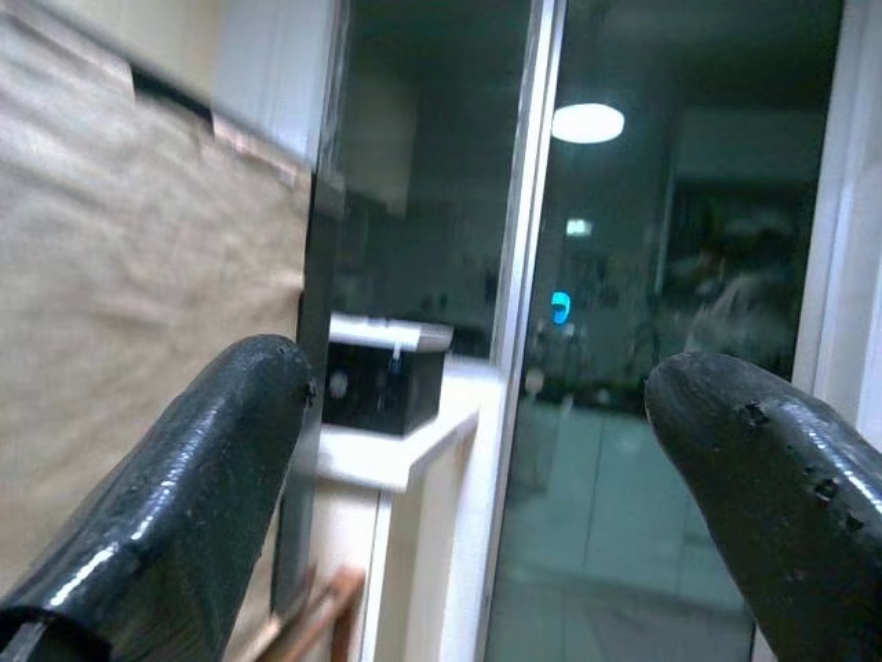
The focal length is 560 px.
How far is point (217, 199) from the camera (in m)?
0.375
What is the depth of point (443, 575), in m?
1.023
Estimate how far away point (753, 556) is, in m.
0.075
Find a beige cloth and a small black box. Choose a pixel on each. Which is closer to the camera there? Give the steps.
Beige cloth: at (152, 240), depth ≈ 32.1 cm
Small black box: at (405, 392), depth ≈ 78.0 cm
Compare the depths: 32.1 < 78.0
Closer to the camera: beige cloth
